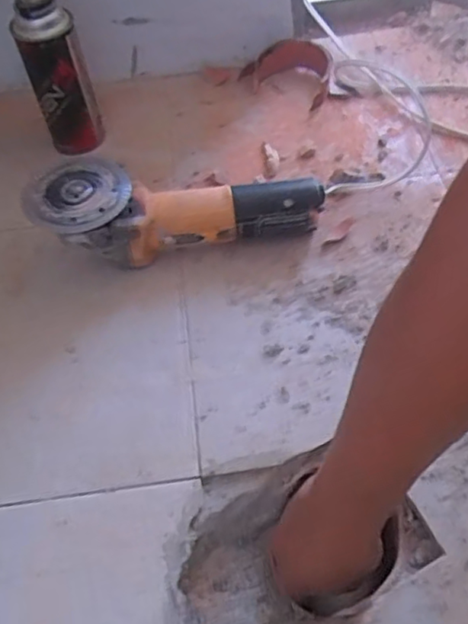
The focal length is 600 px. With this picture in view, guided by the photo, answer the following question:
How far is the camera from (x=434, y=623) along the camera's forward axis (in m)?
0.43

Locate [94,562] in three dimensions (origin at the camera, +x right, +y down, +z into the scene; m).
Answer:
(-0.104, 0.185, 0.469)

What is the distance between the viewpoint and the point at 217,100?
764 mm

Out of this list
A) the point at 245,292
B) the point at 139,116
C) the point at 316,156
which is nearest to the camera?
the point at 245,292

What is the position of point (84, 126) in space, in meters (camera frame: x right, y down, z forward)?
(-0.182, -0.226, 0.711)

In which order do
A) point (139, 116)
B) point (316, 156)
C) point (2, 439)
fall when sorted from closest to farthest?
point (2, 439), point (316, 156), point (139, 116)

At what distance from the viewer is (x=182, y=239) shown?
23.20 inches

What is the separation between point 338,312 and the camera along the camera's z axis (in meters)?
0.57

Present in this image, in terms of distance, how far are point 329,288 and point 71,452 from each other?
0.28m

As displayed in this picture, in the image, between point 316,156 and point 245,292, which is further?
point 316,156

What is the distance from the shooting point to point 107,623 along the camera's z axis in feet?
1.47

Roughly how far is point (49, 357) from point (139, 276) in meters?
0.12

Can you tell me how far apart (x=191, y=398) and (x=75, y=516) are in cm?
12.9

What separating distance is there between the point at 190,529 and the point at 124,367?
0.15 m

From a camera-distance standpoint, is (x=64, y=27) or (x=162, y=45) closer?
(x=64, y=27)

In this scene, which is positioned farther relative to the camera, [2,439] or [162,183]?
[162,183]

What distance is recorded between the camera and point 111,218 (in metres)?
0.54

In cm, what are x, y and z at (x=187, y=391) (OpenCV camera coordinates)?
(-4.1, 6.8, 53.8)

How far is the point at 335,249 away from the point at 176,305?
172 millimetres

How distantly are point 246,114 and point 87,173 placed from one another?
10.50 inches

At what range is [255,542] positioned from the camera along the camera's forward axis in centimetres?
53.3

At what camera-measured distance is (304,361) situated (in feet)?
1.79

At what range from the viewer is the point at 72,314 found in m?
0.61
